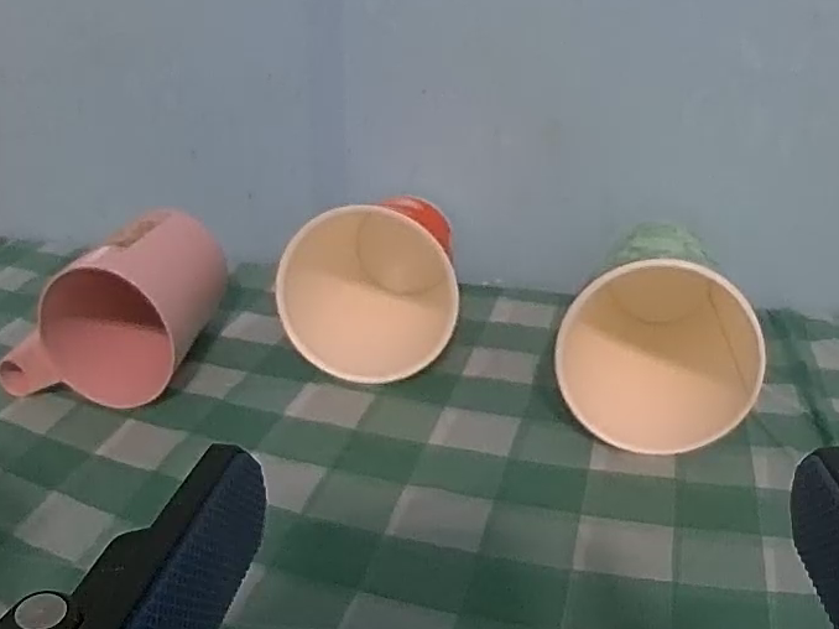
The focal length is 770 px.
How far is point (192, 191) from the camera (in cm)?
47.4
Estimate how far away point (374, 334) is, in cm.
39.5
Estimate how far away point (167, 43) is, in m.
0.439
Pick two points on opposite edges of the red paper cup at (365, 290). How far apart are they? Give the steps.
Real size ≈ 8.8 cm
Opposite edges: (352, 205), (381, 384)
Apparent size = √((381 - 352)² + (384 - 205)²) = 181 px
